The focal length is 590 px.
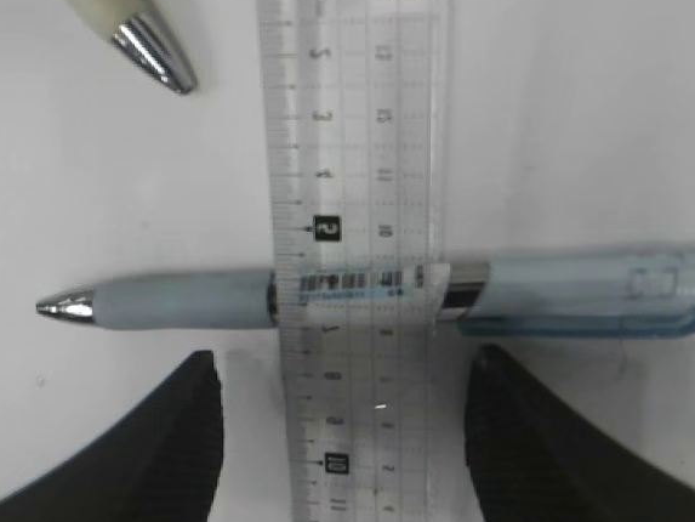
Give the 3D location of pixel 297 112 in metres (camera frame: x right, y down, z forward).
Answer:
(-0.009, -0.028, 0.110)

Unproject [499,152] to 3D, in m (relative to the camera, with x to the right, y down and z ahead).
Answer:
(0.029, -0.021, 0.113)

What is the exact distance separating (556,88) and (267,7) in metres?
0.056

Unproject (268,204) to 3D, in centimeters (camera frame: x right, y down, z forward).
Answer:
(-1.7, -1.2, 12.4)

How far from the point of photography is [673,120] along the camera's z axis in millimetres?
107

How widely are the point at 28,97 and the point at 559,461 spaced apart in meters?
0.126

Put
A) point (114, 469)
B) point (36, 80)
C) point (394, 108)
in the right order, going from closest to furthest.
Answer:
point (114, 469) → point (394, 108) → point (36, 80)

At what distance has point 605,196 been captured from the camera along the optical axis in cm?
11.1

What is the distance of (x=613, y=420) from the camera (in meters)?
0.120

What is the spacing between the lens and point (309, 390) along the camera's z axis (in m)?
0.123

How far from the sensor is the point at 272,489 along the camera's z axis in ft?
0.454

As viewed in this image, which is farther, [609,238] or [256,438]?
[256,438]

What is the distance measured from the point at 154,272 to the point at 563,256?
8.6cm

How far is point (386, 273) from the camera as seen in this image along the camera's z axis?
113 mm

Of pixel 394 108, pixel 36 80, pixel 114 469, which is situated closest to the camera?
pixel 114 469

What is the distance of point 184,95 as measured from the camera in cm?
12.2

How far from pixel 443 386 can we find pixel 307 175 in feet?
0.174

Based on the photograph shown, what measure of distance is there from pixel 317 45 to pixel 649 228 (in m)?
0.070

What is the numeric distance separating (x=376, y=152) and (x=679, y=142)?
2.14 inches

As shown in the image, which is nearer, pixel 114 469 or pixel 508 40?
pixel 114 469

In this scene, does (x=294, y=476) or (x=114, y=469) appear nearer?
(x=114, y=469)

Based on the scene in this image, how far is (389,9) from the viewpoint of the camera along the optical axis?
0.105 m

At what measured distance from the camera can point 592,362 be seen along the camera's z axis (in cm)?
11.9
